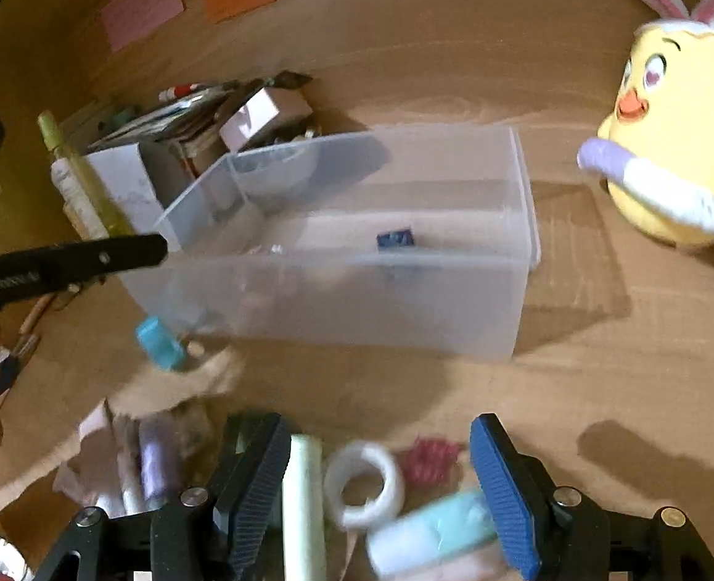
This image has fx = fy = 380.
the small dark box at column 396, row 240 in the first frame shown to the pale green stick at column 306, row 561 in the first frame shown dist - 22 centimeters.
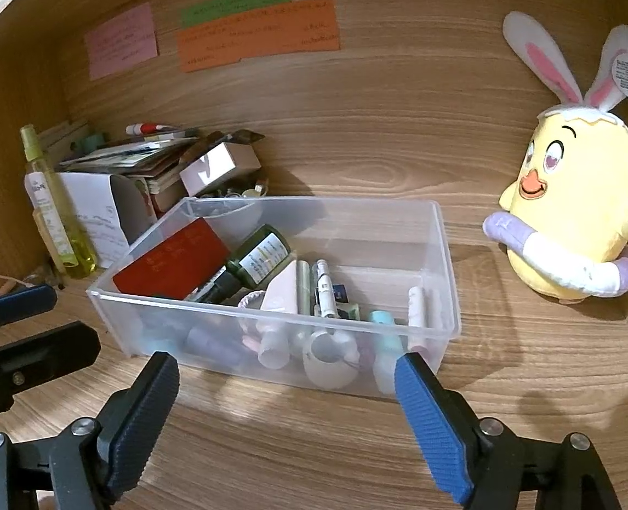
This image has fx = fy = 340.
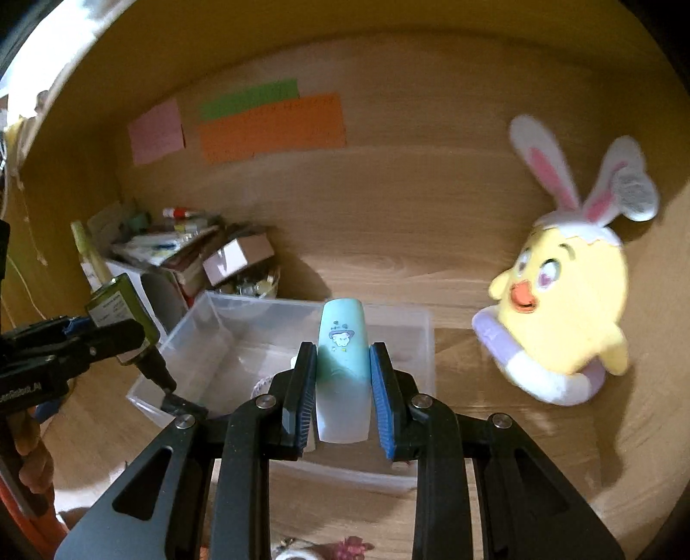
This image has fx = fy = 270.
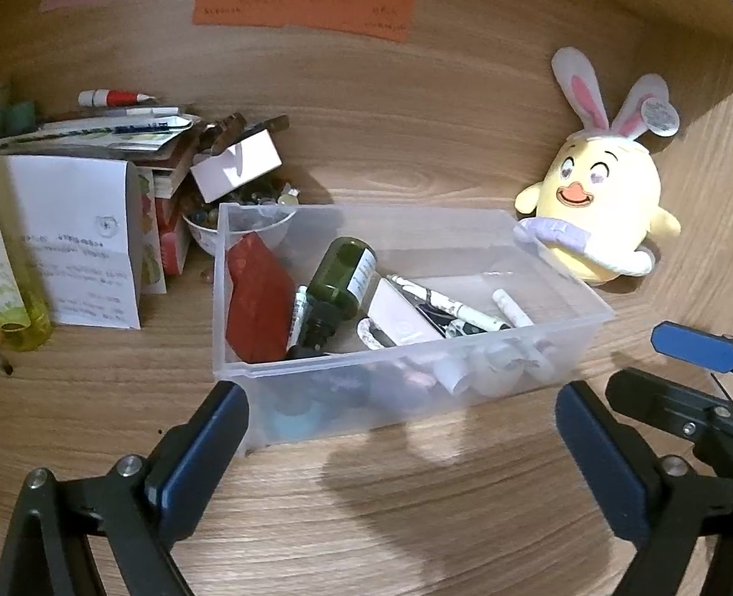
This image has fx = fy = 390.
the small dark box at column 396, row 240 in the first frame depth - 28 centimeters.
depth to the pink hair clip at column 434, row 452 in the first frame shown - 17 centimeters.
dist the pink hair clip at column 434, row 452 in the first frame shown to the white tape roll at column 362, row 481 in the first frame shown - 4 centimeters.
